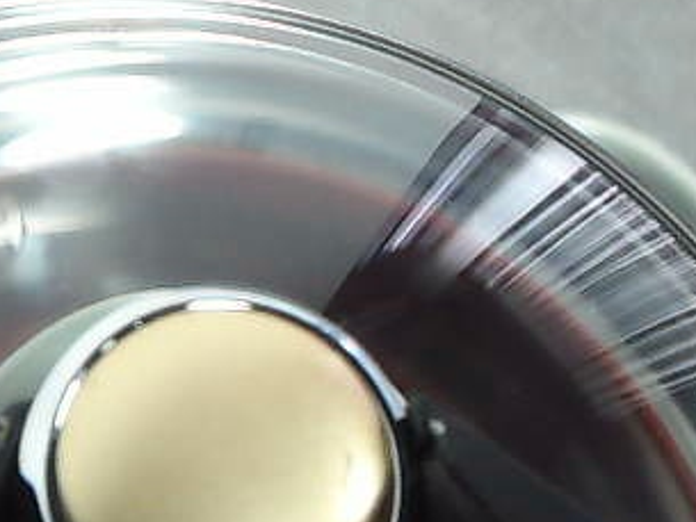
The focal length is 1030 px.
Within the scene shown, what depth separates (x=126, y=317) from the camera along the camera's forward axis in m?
0.119

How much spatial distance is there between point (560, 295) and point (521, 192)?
0.022m

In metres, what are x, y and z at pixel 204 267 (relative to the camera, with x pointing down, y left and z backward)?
(0.001, 0.029, -0.209)

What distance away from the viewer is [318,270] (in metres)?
0.213

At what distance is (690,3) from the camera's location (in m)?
0.469

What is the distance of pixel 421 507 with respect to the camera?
12.7 cm

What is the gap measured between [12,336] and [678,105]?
1.042 ft

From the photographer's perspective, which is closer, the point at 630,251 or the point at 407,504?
the point at 407,504

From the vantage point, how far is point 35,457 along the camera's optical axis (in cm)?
11.1

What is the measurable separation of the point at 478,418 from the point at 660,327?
39 mm

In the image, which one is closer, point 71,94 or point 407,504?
point 407,504

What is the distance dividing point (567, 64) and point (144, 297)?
1.141 ft

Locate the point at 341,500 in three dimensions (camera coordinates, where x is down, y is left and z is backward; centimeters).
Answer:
(2.6, 0.1, -11.3)

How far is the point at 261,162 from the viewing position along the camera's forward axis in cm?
21.1

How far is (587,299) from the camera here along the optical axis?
210mm

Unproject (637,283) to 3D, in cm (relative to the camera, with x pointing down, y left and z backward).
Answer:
(0.4, -5.5, -20.9)

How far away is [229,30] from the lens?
0.696 ft

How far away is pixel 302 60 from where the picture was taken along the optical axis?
21.3cm

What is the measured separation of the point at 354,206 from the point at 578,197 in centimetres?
4.4

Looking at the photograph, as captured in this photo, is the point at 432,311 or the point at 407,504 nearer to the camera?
the point at 407,504

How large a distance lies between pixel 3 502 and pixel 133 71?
116 mm
